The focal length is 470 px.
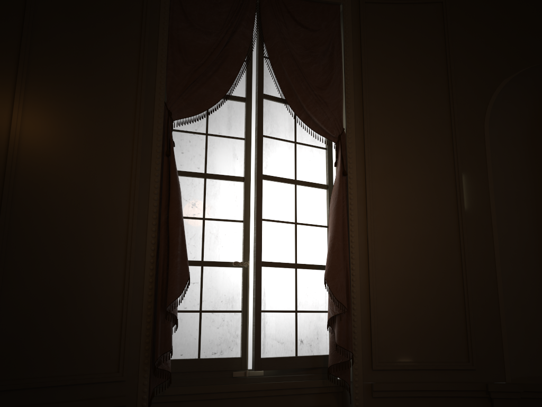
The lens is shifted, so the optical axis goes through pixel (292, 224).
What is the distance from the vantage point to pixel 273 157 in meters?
3.42

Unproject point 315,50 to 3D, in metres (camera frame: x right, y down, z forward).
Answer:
(0.17, -1.30, 3.49)

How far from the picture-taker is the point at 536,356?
3.46 metres

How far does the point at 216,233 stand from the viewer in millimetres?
3267

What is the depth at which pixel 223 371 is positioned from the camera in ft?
10.2

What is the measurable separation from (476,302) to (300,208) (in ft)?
4.56

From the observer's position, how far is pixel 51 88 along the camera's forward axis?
2.64m

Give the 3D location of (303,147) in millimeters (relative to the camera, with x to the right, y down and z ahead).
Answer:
(79, -589, 3568)

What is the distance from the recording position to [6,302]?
7.69 feet

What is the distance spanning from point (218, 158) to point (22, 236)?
1.39 m

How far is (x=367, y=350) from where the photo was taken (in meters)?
3.17

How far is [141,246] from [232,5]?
1.89m

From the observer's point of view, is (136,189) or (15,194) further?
(136,189)

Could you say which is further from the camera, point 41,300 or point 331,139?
point 331,139

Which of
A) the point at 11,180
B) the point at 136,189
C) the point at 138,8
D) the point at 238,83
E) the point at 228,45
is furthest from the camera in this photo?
the point at 238,83

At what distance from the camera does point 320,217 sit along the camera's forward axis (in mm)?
3536

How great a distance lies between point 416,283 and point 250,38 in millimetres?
2126

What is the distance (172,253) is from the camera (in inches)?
109

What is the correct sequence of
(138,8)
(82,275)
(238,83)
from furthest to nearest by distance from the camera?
1. (238,83)
2. (138,8)
3. (82,275)

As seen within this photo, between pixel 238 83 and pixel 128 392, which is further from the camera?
pixel 238 83

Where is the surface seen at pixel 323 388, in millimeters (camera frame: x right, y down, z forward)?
(217, 1142, 3293)

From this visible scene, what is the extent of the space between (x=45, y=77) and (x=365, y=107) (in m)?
2.11

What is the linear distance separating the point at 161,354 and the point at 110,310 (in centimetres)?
38
